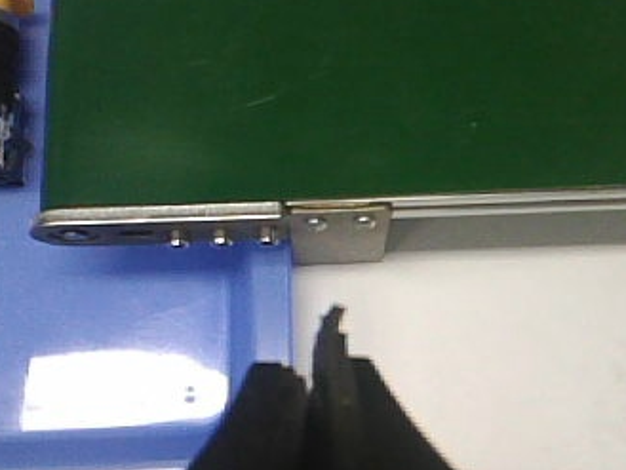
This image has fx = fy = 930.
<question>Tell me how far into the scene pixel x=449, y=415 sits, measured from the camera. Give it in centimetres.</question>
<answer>33.7 centimeters</answer>
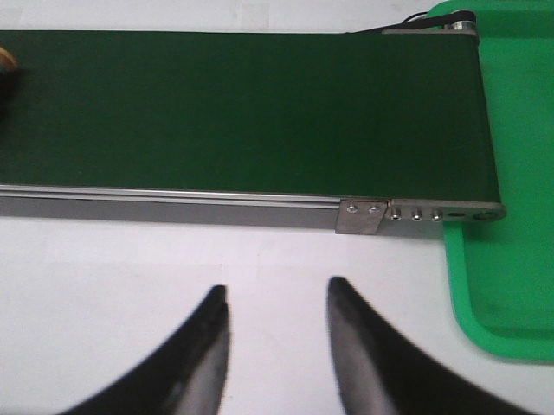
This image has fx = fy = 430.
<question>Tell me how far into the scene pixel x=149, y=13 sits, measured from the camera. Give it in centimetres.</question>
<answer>47.8 centimeters</answer>
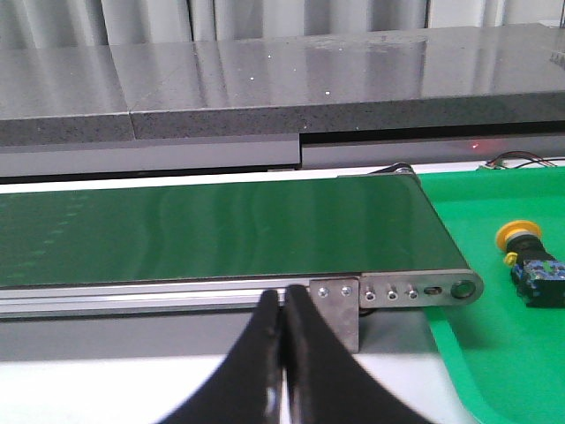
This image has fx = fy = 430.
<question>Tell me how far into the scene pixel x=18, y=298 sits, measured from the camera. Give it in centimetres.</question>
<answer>30.6 centimeters</answer>
